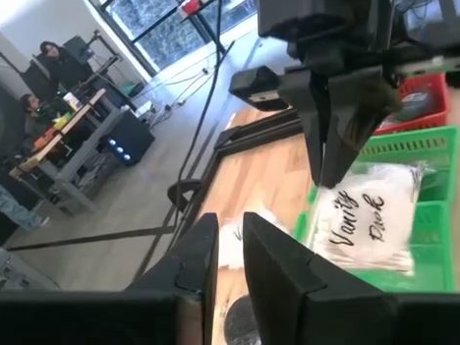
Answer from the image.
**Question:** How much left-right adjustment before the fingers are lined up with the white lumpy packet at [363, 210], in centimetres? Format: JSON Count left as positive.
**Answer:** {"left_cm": -9.6}

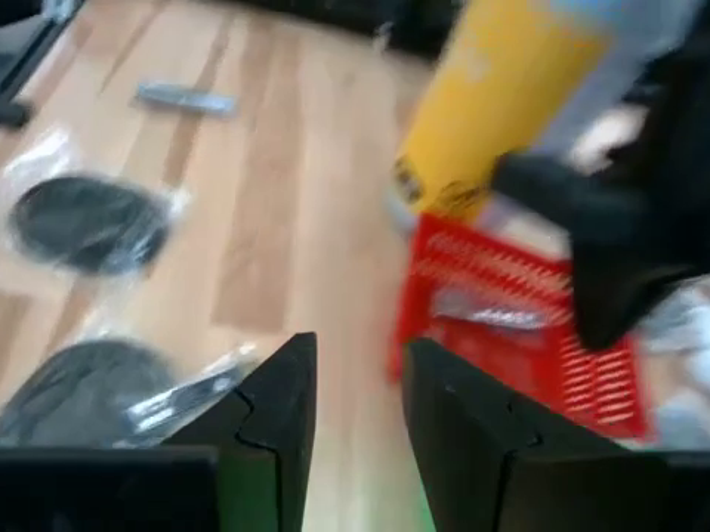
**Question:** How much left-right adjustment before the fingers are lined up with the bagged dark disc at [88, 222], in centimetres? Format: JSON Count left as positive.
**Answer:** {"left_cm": 16.1}

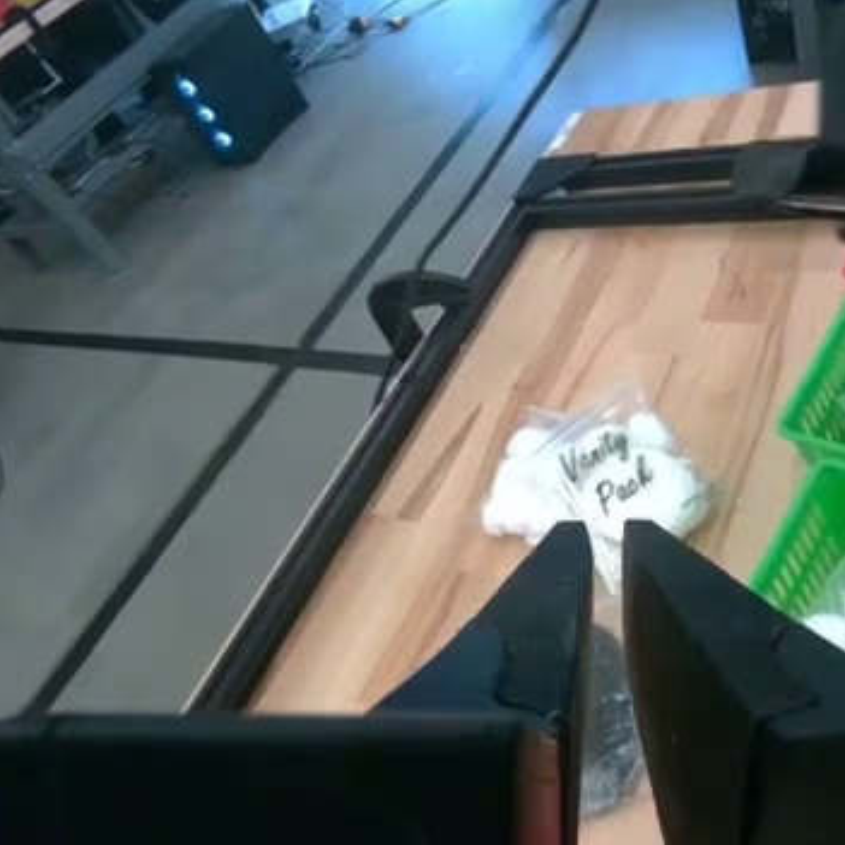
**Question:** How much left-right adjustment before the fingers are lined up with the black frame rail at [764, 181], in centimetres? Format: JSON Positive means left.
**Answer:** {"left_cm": -6.6}

